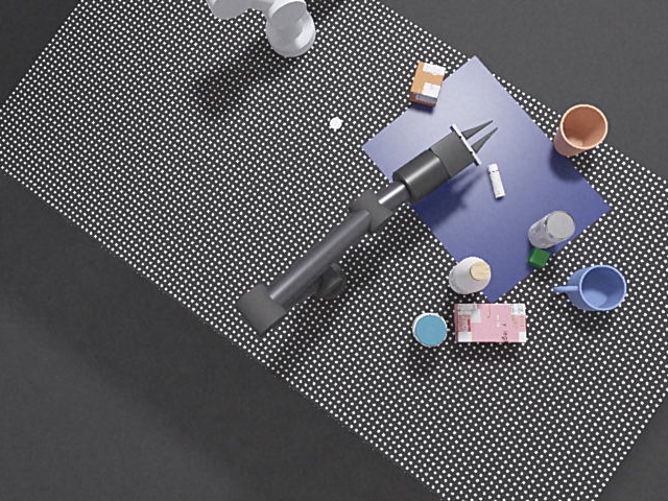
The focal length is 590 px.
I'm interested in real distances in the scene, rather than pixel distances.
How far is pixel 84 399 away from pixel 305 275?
1.435 meters

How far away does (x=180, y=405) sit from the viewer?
197.0 cm

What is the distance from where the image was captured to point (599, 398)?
1097mm

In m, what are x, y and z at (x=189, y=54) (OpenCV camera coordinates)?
(-0.308, -0.418, 1.259)

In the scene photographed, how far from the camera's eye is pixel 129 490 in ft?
6.423

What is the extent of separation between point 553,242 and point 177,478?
58.78 inches

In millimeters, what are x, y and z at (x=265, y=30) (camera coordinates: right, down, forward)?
(-140, -454, 1214)

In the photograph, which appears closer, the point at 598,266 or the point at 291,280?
the point at 291,280

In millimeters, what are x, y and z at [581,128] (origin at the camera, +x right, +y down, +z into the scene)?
(486, -238, 1134)

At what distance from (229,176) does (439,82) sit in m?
0.466

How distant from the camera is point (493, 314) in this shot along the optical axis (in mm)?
1068

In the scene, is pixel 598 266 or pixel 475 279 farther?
pixel 598 266

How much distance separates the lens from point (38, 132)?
1.277 m

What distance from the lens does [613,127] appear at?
1914 millimetres

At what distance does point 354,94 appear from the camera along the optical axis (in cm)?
121.1

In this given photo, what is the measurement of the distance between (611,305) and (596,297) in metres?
0.057

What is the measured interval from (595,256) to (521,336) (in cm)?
23.1

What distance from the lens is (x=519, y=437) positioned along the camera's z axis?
1.105 meters

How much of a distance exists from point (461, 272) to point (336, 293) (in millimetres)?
262

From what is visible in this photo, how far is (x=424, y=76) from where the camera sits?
1.146 metres
